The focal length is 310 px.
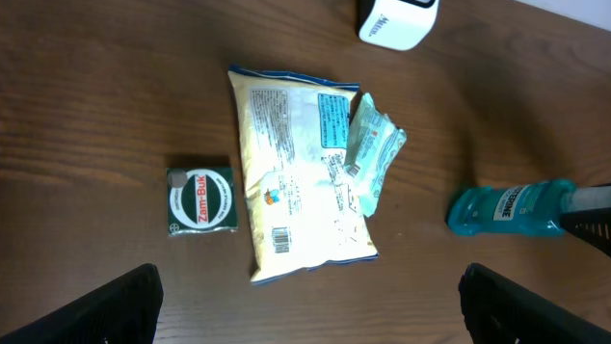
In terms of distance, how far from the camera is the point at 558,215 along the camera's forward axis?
0.294m

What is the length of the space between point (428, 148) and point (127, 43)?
379 mm

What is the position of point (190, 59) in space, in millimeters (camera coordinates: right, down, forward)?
(-124, -121, 337)

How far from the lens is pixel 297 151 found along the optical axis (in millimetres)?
299

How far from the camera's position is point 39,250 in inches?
10.48

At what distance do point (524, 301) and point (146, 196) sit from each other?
307mm

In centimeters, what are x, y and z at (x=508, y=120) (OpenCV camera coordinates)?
(32.3, -8.1, 49.1)

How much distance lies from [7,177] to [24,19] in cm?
14.9

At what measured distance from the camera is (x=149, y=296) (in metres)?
0.088

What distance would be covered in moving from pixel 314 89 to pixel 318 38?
0.406 feet

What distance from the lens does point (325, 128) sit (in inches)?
11.60

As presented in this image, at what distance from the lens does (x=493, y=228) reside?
1.180ft

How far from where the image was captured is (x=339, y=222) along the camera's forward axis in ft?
1.011

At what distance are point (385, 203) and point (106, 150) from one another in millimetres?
309

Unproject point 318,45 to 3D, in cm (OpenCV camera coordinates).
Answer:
(1.6, -15.9, 39.4)

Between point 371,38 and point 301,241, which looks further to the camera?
point 371,38

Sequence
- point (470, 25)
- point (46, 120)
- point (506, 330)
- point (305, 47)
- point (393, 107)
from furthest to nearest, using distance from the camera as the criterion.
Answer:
point (470, 25)
point (393, 107)
point (305, 47)
point (46, 120)
point (506, 330)

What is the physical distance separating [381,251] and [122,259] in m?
0.274

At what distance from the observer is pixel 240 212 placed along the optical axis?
0.328 meters

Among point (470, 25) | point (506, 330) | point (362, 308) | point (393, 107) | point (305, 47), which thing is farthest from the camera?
point (470, 25)

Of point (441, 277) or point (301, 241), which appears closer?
point (301, 241)

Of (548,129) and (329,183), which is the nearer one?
(329,183)

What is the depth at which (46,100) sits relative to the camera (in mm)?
286
